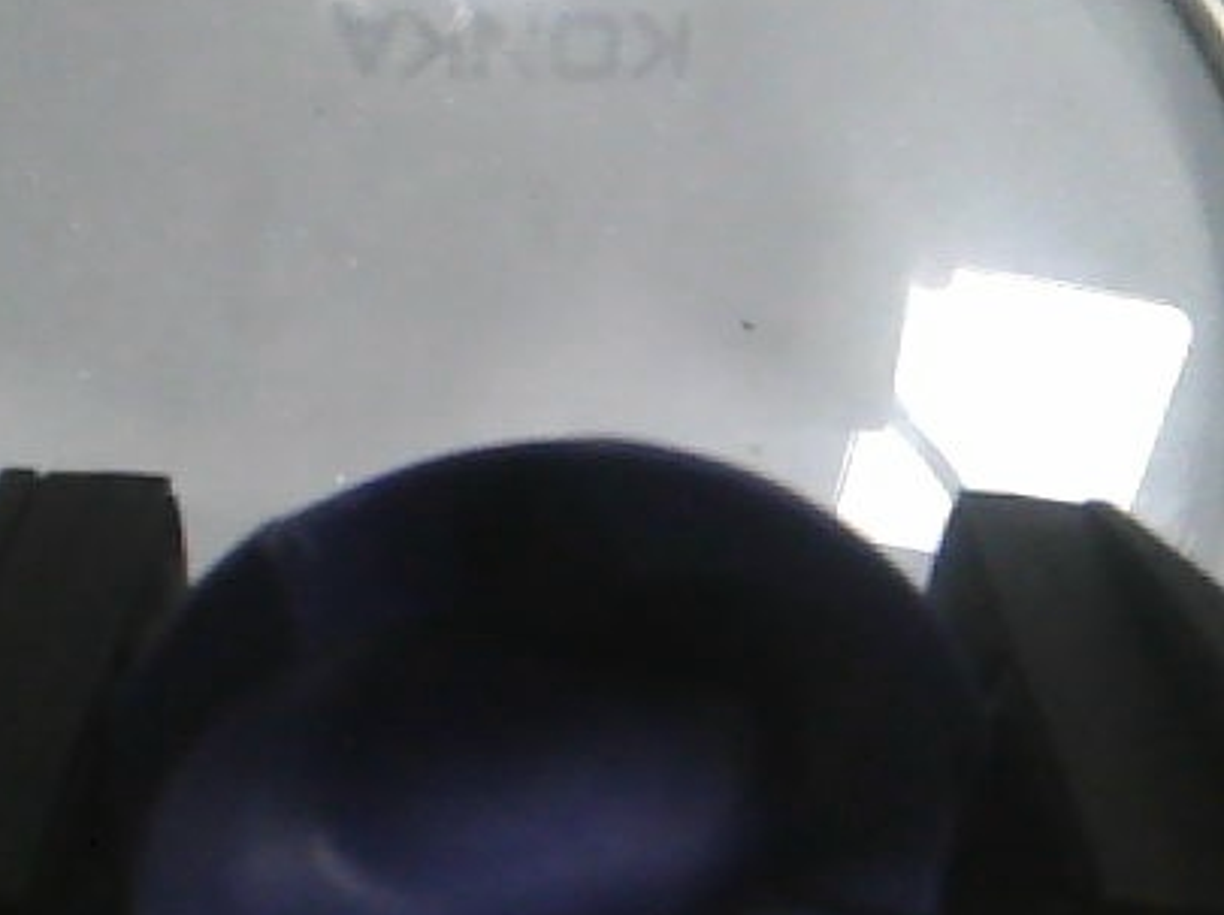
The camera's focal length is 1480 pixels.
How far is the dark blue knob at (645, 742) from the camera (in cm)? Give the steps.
Real span ≈ 5.2 cm
Opposite edges: (125, 742), (962, 742)
Span in the image = 962 - 125 = 837 px
Depth = focal length * real span / span in the image = 1480 * 5.2 / 837 = 9.2 cm
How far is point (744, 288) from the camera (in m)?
0.150
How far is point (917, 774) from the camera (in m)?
0.094
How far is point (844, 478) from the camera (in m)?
0.156
